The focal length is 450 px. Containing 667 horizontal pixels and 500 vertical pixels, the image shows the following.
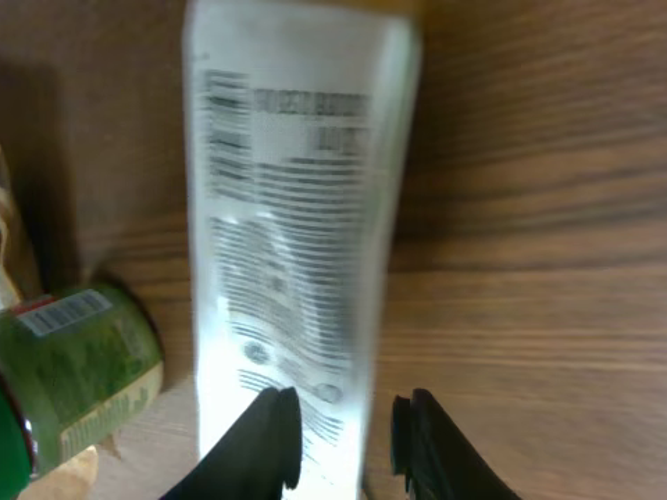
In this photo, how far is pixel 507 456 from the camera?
5.24 inches

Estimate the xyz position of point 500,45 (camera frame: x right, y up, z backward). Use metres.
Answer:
(0.039, 0.048, -0.105)

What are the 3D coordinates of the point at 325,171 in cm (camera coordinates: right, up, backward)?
(-0.1, 1.5, -8.7)

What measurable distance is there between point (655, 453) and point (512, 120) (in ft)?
0.30

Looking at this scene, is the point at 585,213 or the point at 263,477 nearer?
the point at 263,477

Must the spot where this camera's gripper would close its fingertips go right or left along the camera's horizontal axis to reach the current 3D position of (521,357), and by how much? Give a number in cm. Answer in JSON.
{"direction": "right", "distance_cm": 5.1}

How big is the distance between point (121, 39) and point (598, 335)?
0.18 m

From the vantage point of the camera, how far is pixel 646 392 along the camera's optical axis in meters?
0.11

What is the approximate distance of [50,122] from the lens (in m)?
0.20

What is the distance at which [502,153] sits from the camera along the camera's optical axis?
0.11m

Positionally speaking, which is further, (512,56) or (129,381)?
(129,381)

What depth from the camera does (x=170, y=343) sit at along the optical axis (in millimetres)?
203

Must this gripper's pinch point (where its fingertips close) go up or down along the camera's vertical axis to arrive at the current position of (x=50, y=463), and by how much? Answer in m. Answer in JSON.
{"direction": "down", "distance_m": 0.043}

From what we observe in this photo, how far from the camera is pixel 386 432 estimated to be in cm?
15.4

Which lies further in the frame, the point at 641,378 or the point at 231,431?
the point at 641,378

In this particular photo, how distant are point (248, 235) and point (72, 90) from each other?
0.464 feet

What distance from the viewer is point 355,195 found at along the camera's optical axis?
89 millimetres

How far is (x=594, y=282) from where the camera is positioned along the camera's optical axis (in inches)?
4.27

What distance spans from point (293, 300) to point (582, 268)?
7.0cm

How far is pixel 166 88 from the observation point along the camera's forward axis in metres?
0.16

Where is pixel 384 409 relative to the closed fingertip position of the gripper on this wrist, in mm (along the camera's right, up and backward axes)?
(16, -19, -57)

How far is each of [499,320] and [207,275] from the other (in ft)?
0.26

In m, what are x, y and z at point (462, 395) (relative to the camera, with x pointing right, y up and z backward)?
(0.039, -0.044, -0.135)

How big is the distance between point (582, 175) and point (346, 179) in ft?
0.19

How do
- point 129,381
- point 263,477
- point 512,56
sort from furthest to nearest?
point 129,381, point 512,56, point 263,477

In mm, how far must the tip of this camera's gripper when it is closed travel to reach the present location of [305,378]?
19

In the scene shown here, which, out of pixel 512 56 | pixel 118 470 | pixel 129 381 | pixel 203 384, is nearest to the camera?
pixel 512 56
